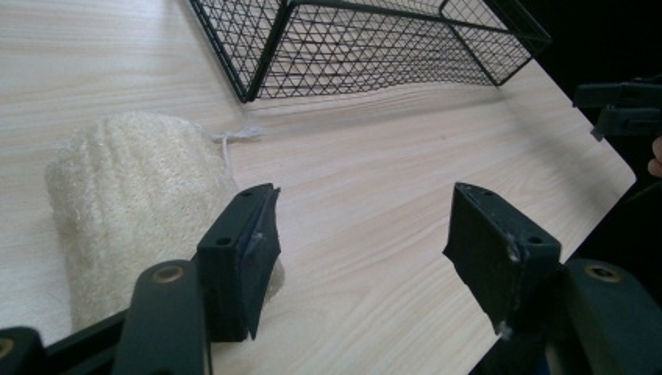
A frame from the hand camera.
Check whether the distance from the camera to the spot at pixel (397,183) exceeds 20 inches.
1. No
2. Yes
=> 1
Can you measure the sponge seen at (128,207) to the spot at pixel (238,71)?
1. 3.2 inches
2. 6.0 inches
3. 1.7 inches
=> 2
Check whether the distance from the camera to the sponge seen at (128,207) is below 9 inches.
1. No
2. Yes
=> 2
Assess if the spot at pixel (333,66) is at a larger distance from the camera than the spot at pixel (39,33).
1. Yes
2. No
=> 1
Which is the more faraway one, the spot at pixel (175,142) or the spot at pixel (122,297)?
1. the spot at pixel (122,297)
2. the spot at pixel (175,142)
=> 2
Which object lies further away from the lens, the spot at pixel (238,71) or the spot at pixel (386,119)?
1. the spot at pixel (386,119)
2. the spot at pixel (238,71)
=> 1
